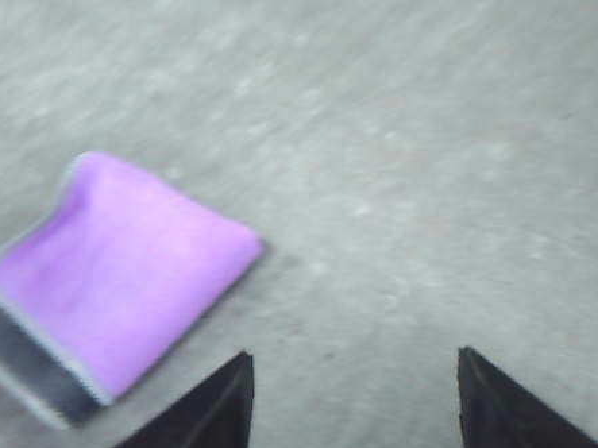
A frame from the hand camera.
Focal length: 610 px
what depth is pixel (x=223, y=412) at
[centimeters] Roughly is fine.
10
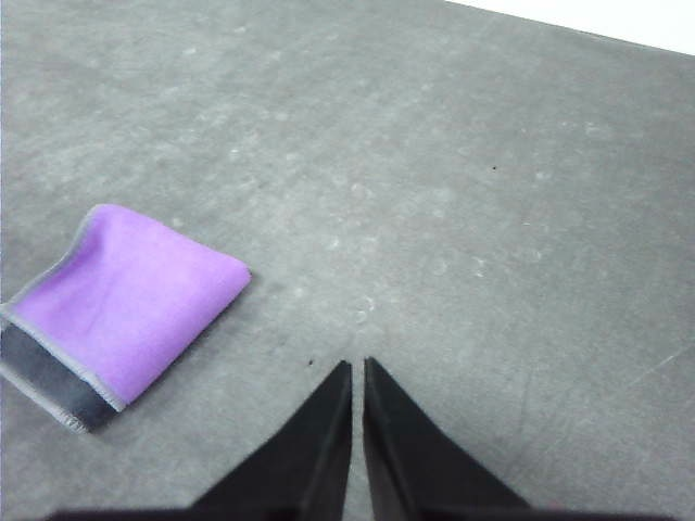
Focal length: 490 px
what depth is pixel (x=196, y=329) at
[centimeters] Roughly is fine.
32
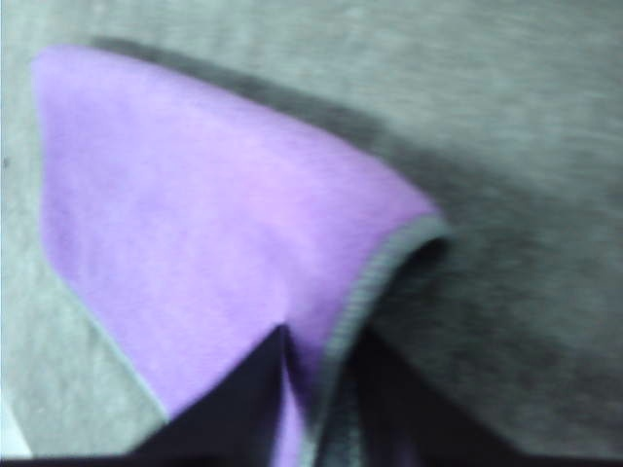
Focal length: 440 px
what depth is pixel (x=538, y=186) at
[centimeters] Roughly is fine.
9
